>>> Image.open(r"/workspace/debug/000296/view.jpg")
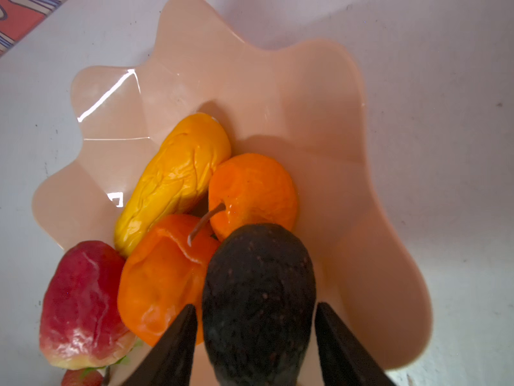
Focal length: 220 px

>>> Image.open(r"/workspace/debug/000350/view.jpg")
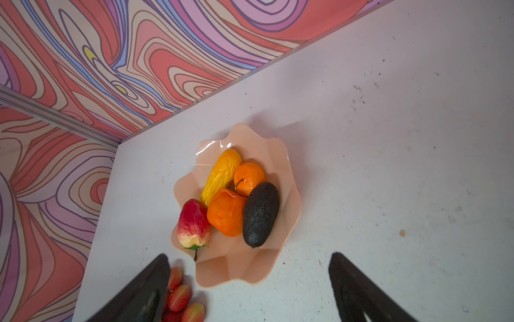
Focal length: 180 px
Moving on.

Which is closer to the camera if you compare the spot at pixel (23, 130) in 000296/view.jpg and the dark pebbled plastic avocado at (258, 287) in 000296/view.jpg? the dark pebbled plastic avocado at (258, 287) in 000296/view.jpg
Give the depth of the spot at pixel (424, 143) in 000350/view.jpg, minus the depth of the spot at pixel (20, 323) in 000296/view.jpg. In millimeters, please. -49 mm
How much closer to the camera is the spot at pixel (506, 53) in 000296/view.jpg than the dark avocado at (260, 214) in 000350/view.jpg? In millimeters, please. 146 mm
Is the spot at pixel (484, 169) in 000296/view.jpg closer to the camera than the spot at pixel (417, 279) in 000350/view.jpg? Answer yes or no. yes
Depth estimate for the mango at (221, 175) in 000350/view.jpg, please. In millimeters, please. ~339 mm
